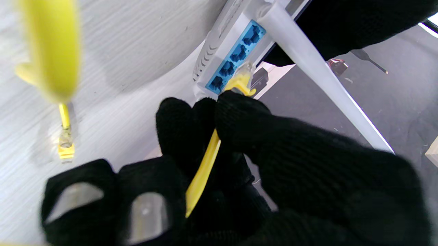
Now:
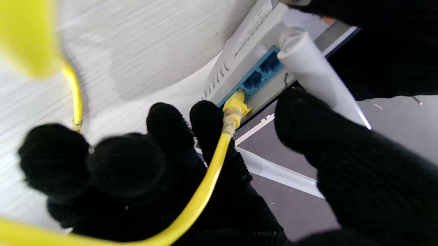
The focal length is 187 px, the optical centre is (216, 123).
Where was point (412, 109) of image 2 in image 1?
[379, 79]
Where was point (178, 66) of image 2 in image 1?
[154, 63]
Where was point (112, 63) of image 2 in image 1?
[90, 68]
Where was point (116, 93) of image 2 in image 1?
[98, 95]
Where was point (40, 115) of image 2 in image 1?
[30, 125]
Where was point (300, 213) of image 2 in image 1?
hidden
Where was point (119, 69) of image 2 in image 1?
[98, 73]
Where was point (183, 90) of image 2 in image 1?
[163, 84]
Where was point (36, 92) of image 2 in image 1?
[23, 104]
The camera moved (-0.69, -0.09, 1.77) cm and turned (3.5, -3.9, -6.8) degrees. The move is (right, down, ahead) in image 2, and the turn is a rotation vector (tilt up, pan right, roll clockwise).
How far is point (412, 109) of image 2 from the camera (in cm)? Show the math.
Same point in image 1: (379, 79)
Lens distortion: small
With the camera's turn undone = (379, 79) rotated by (-3.5, 3.9, 6.8) degrees = (405, 110)
Shift in x = 405 - 412 = -7 px, too small to triangulate
Depth by eye ≈ 52.5 cm
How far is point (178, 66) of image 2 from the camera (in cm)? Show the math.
Same point in image 1: (154, 63)
Lens distortion: small
With the camera's turn undone = (154, 63) rotated by (-3.5, 3.9, 6.8) degrees = (175, 70)
Shift in y = 70 - 66 = 4 px, too small to triangulate
Depth by eye ≈ 18.8 cm
